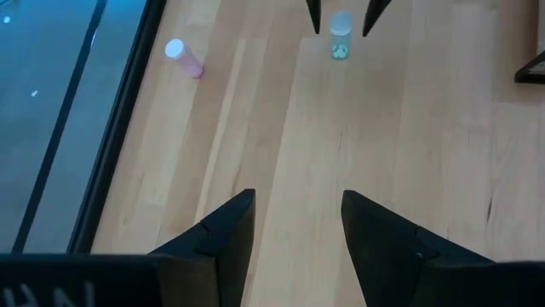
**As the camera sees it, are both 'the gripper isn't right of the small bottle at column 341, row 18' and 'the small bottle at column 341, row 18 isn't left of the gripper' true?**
yes

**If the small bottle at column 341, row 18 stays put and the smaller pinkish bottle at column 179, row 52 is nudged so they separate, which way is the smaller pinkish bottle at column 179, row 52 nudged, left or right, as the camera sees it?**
left

